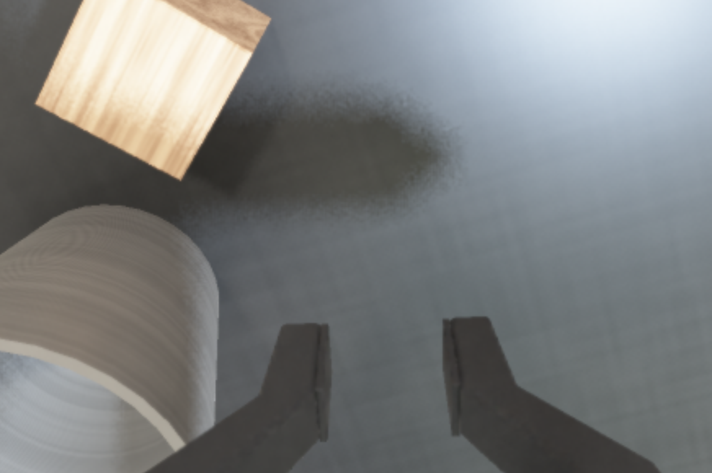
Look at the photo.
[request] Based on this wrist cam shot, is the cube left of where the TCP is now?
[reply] Yep
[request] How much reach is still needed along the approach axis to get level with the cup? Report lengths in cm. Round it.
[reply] 5
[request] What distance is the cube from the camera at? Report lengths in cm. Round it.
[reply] 18
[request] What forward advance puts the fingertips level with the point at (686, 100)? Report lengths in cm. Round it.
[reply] 9
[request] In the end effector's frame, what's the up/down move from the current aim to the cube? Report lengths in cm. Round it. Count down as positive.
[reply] -5
